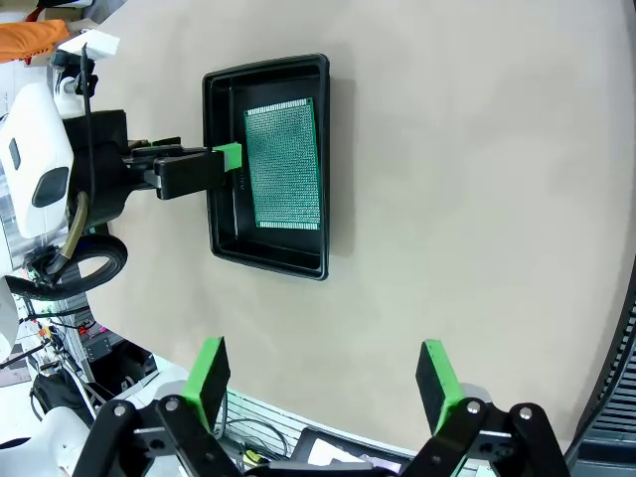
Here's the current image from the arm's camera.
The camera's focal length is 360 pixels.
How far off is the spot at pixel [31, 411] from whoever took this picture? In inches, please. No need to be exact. 72
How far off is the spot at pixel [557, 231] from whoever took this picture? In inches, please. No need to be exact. 9
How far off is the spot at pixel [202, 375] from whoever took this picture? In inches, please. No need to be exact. 4
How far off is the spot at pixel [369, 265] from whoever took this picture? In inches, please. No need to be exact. 12
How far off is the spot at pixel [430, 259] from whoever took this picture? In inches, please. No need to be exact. 11
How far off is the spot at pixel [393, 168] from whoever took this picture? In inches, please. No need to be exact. 11
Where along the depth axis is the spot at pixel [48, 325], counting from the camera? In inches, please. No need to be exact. 55
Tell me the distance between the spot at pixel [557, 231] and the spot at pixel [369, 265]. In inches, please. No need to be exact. 6
